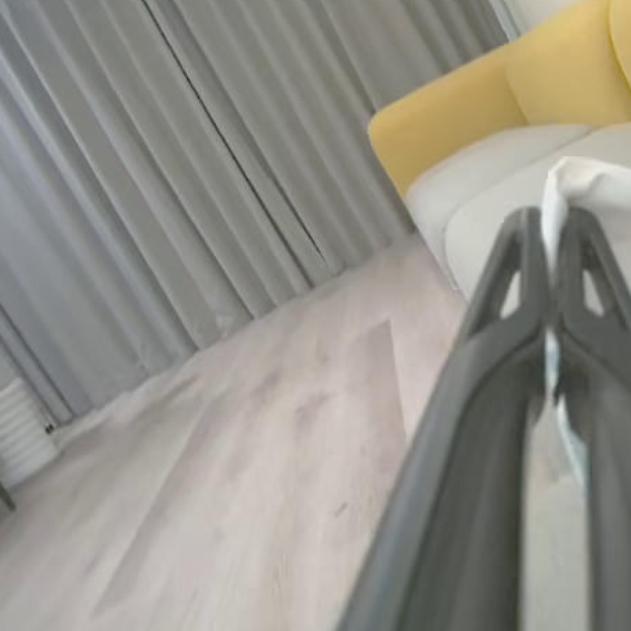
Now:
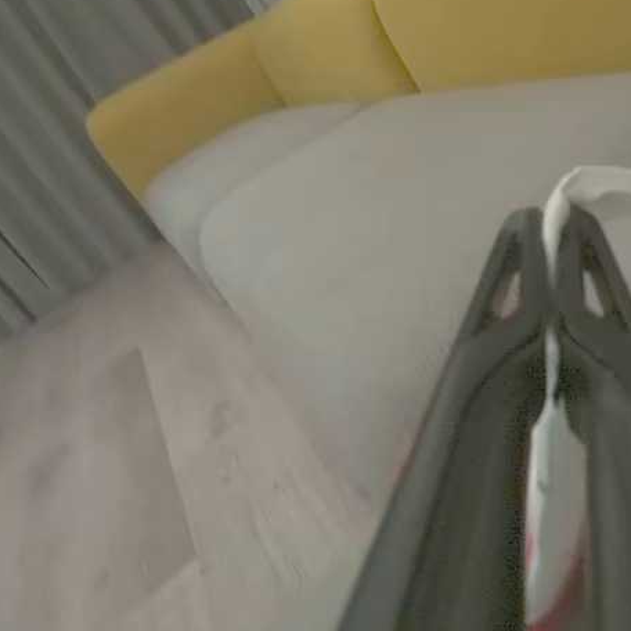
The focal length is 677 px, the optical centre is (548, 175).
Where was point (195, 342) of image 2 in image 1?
[433, 325]
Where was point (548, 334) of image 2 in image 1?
on the gripper
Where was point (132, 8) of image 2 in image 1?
[410, 31]
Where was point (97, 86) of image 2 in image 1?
[379, 98]
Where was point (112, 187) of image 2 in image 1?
[381, 183]
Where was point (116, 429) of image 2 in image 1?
[364, 388]
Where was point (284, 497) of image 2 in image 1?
hidden
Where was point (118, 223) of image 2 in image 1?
[382, 214]
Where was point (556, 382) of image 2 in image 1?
on the gripper
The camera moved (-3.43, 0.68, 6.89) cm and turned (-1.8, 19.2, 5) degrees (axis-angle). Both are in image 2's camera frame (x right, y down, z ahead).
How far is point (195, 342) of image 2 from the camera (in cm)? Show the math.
Same point in image 1: (433, 325)
Lens distortion: small
Without the rotation = (433, 325) rotated by (1.8, -19.2, -5) degrees = (193, 341)
Parallax in x = 193 - 195 = -2 px, too small to triangulate
Depth ≈ 176.5 cm
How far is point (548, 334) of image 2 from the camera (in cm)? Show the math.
Same point in image 1: it moves with the camera, so can't triangulate
Depth ≈ 8.1 cm
